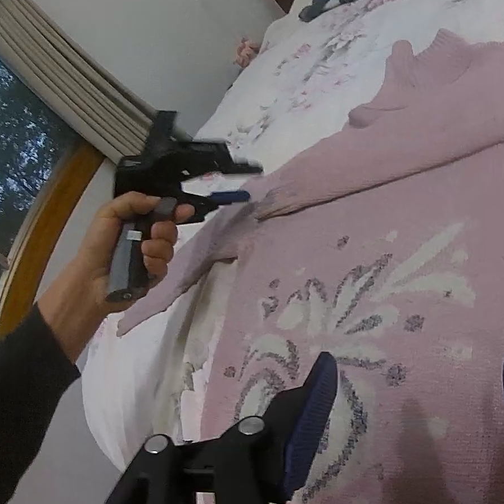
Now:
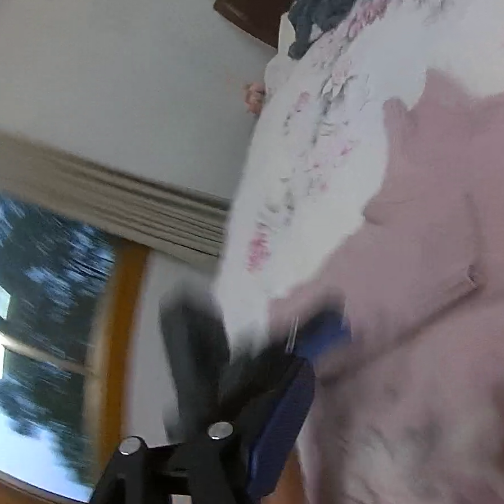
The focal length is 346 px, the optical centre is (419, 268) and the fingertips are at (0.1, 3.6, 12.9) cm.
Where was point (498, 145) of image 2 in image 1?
[492, 67]
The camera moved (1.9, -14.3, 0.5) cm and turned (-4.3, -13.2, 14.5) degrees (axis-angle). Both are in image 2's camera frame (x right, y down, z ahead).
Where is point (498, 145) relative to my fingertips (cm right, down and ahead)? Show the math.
In image 1: (492, 67)
Lens distortion: too large to triangulate
Depth ≈ 25.9 cm
Right of the camera ≈ 6.3 cm
Down from the camera ≈ -9.8 cm
From the fingertips = (right, down, depth) − fingertips = (6.3, -9.8, 25.9) − (0.1, 3.6, 12.9) = (6.2, -13.4, 13.0) cm
Between the fingers? no
